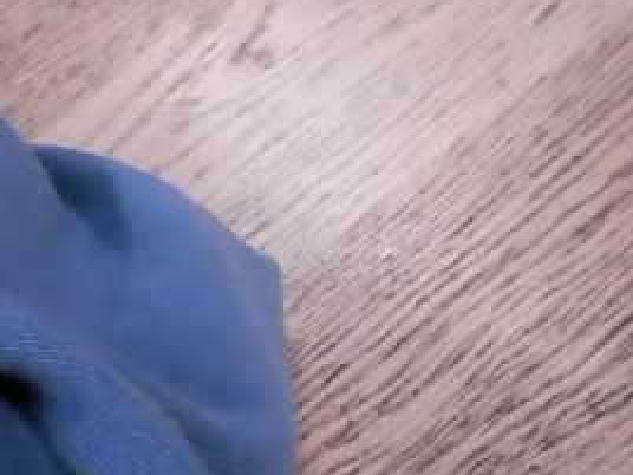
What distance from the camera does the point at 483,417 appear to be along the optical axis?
19.5 cm

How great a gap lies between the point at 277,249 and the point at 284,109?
37 mm

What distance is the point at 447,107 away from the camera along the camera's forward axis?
21.6 cm

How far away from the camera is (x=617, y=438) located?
7.59 inches

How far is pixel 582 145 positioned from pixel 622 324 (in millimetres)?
44

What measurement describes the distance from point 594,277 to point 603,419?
3.3 cm

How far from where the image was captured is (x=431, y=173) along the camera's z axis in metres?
0.212

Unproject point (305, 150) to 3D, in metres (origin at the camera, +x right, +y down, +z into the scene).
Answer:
(-0.003, -0.022, 0.214)

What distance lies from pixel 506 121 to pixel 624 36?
0.034 meters

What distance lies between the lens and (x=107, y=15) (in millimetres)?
227

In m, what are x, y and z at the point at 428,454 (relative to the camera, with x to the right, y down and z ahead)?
(0.027, 0.051, 0.193)

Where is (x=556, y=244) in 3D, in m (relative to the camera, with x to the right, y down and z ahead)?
(0.055, 0.003, 0.206)

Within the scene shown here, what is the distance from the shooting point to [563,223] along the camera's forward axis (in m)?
0.208

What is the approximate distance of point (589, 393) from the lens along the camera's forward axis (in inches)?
7.72

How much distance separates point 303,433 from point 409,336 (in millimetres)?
35

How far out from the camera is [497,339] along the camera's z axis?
200 mm

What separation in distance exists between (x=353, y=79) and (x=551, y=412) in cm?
9.5

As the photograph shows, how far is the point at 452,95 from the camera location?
0.713 feet
